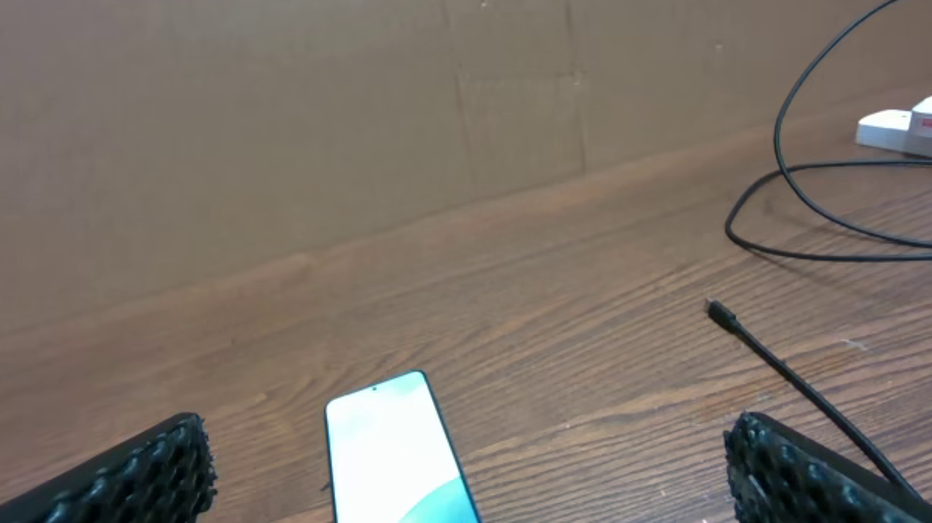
The off-center distance of the phone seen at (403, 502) from the gripper centerline is 1.1 inches to the left.
For the arm to point straight at the phone, its up/down shift in the gripper's own frame is 6.5 inches down.
To be level with the phone, the gripper must still advance 4.6 inches.
